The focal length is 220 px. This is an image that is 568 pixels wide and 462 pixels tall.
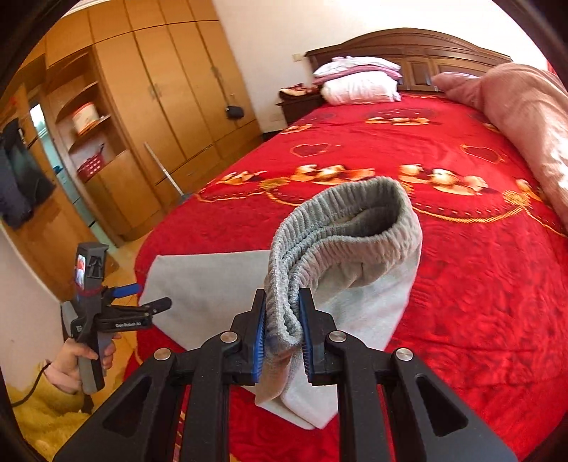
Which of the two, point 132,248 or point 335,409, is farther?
point 132,248

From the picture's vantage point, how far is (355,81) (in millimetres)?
1141

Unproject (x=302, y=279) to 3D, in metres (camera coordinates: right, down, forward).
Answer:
(0.010, 0.023, 0.122)

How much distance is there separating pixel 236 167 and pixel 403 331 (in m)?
0.775

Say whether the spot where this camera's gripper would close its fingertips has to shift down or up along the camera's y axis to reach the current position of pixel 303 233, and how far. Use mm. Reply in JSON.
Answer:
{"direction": "up", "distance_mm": 40}

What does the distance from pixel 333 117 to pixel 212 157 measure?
1.436m

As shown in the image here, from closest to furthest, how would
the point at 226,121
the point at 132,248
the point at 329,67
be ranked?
the point at 329,67, the point at 132,248, the point at 226,121

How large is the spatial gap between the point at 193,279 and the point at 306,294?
0.309m

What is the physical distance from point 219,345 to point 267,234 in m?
0.321

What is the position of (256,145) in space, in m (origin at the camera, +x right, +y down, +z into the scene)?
(-0.349, -1.186, 2.596)

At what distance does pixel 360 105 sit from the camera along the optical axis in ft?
3.995

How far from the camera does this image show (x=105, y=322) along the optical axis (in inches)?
7.07

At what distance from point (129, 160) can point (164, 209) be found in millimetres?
568

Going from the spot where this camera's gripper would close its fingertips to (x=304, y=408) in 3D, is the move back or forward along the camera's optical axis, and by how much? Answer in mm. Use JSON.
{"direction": "forward", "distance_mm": 41}

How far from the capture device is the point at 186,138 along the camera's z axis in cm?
176.4

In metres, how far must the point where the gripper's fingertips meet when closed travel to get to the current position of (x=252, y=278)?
0.193

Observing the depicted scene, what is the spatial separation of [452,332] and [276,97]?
271.2 centimetres

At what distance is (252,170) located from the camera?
0.689m

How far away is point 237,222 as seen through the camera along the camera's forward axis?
0.453 m

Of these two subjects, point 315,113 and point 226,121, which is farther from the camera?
point 226,121

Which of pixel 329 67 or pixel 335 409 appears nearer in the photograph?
pixel 335 409

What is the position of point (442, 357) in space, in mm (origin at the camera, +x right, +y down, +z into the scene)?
(162, 121, 154)

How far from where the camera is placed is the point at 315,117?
1.171 meters

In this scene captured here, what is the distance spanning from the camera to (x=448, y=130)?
0.561 meters

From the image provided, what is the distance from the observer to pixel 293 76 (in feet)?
6.299

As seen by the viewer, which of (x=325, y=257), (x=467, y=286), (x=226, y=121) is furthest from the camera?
(x=226, y=121)

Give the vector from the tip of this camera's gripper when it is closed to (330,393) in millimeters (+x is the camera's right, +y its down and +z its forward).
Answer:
(46, 120, 47)
